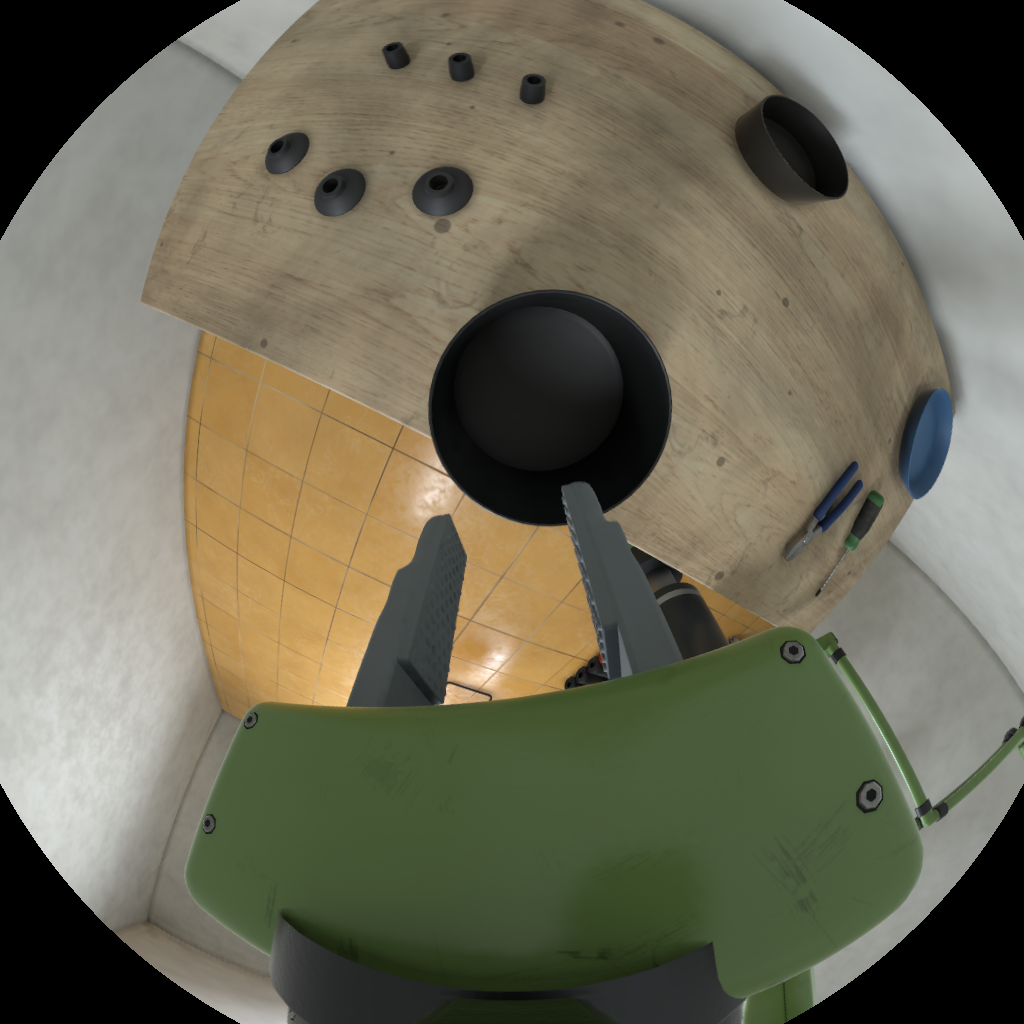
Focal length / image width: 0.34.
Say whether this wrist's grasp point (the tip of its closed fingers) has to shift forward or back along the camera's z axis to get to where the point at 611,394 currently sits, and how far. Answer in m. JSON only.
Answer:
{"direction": "forward", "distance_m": 0.137}

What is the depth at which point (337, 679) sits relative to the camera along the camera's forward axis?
183.7 centimetres

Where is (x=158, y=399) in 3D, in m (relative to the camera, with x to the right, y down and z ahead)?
(-1.357, -0.432, 0.795)

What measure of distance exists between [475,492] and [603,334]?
165mm

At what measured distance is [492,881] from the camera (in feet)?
0.073

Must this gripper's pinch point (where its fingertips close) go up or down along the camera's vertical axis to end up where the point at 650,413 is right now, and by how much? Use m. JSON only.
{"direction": "up", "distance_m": 0.068}

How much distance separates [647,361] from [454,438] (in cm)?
14.6

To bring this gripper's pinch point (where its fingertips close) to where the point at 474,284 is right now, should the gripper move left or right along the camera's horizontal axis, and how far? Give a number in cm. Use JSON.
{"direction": "left", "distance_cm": 3.0}

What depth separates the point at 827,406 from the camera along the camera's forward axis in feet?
0.913

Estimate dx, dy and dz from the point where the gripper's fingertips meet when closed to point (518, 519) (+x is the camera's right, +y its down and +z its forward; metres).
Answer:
(0.004, 0.006, 0.084)

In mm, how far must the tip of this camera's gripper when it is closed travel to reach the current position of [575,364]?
183

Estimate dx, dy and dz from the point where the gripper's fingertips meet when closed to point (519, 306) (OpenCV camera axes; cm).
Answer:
(0.6, -14.8, 7.7)

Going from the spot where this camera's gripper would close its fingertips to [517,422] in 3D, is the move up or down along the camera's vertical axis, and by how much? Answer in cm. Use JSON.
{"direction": "up", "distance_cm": 7.7}

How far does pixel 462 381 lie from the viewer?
0.277m

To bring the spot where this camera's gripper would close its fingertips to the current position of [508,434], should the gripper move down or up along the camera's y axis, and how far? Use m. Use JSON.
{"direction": "up", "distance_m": 0.067}

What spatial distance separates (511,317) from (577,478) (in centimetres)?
14.3

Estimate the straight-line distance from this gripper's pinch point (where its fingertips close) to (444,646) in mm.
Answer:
67

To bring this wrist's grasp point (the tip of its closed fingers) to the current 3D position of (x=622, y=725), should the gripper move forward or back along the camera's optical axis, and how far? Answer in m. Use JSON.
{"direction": "back", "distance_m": 0.110}

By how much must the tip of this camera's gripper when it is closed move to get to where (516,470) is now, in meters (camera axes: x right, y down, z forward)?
(0.004, -0.036, 0.160)

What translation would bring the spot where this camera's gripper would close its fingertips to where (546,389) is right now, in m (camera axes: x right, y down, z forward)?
(0.029, -0.103, 0.135)
